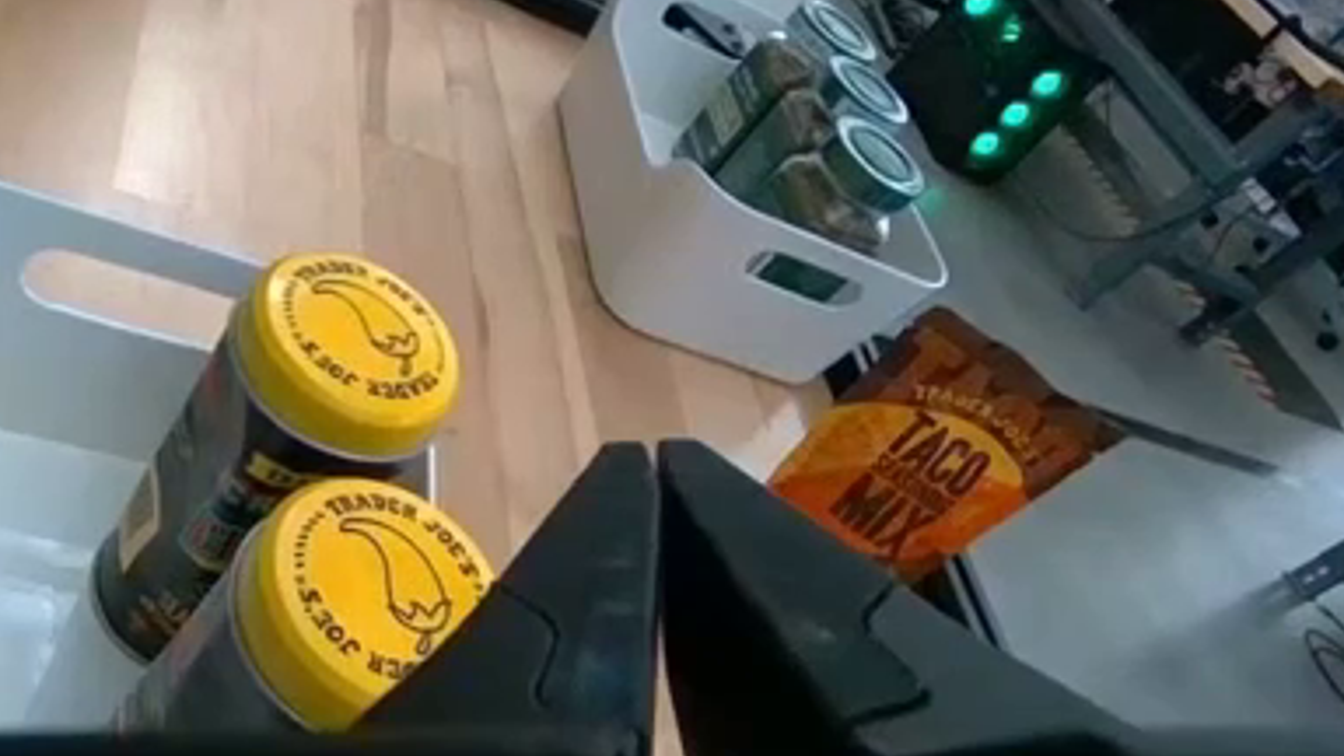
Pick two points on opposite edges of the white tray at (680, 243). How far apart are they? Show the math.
Real size ≈ 19.7 cm
Opposite edges: (592, 32), (839, 359)
Size in pixels = √((839 - 592)² + (359 - 32)²) = 410 px
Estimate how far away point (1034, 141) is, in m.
3.548
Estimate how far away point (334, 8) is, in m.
0.545
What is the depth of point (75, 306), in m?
0.327
